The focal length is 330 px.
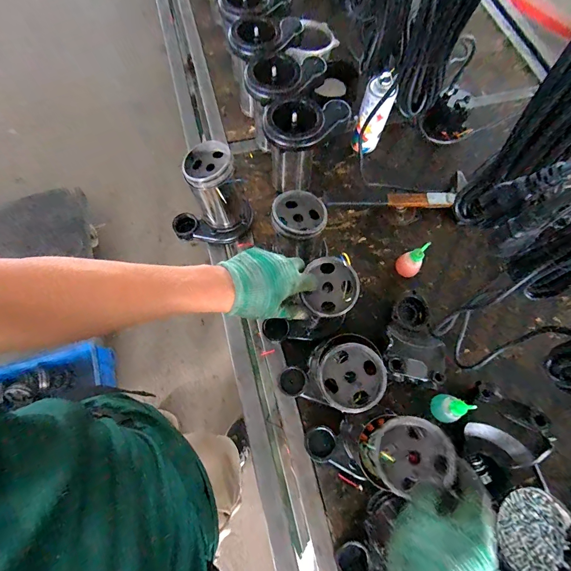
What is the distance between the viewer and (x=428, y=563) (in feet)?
0.956

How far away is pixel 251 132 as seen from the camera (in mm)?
842

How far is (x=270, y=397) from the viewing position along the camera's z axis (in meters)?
0.631

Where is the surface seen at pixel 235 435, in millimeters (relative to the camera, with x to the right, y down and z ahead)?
(-188, 567, 1248)

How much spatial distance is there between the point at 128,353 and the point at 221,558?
33.38 inches

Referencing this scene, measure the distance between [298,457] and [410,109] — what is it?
615mm

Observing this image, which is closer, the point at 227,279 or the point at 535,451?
the point at 227,279

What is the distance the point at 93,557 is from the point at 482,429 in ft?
1.889

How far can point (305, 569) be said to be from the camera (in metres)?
0.806

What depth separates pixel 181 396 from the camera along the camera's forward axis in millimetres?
1396

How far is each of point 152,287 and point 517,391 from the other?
66.8 cm

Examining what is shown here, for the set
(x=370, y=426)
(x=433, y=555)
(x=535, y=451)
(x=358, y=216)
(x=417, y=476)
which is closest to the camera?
(x=433, y=555)

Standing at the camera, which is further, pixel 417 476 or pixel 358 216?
pixel 358 216

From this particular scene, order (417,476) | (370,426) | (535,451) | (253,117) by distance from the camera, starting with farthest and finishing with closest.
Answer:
1. (253,117)
2. (535,451)
3. (370,426)
4. (417,476)

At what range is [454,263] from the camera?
2.397ft

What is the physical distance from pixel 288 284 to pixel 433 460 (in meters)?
0.277

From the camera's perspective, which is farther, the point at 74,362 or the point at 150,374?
the point at 150,374

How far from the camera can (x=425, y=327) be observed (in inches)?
25.55

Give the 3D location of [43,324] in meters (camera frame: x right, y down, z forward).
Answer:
(-0.236, 0.038, 0.322)

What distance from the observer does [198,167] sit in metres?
0.599

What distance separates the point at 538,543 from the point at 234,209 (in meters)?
0.835

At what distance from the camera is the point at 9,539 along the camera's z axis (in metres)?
0.192

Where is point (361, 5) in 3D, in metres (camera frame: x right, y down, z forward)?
(0.137, -0.504, 0.593)
